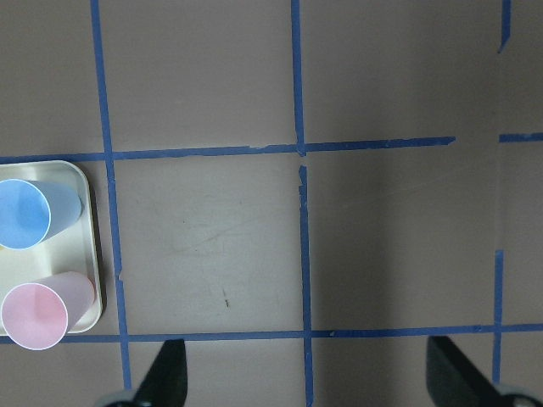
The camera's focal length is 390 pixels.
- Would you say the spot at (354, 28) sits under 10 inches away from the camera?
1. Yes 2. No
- 2
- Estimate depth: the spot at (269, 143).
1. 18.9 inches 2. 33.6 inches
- 1
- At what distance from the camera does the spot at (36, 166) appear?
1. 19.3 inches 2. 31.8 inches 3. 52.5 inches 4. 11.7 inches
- 1
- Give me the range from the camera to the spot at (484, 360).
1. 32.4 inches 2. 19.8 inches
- 2
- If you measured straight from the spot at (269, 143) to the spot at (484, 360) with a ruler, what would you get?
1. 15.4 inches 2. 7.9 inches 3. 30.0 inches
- 1
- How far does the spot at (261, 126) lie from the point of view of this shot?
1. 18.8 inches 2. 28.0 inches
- 1
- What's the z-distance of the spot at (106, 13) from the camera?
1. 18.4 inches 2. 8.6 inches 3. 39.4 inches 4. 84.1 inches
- 1
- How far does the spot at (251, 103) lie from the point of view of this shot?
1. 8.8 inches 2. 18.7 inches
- 2
